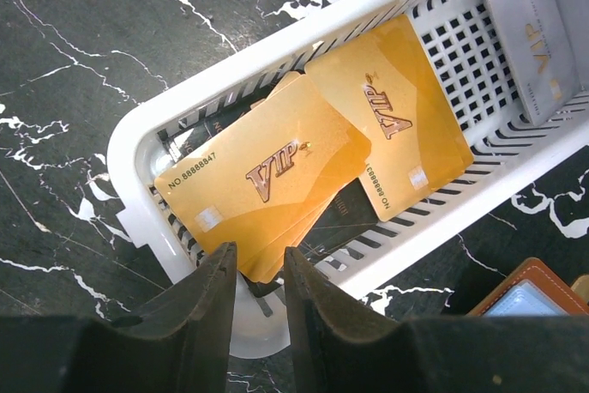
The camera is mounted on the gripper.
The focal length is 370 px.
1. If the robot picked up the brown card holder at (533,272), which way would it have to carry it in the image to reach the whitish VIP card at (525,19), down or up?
up
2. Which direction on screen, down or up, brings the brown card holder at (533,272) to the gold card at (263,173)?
up
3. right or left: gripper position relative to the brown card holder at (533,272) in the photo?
left
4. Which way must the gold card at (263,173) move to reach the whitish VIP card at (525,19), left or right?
right
